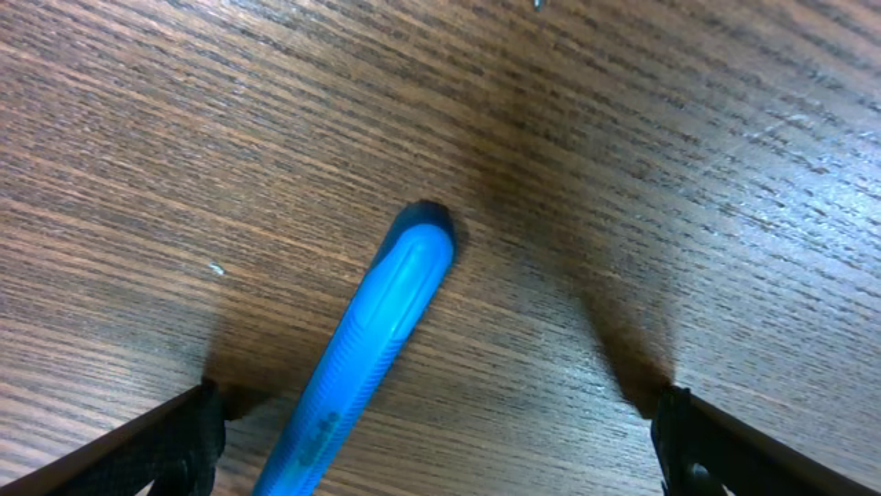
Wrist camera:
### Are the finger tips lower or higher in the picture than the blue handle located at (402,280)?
Lower

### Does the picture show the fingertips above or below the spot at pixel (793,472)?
Above

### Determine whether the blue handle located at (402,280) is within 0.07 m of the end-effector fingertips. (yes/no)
Yes

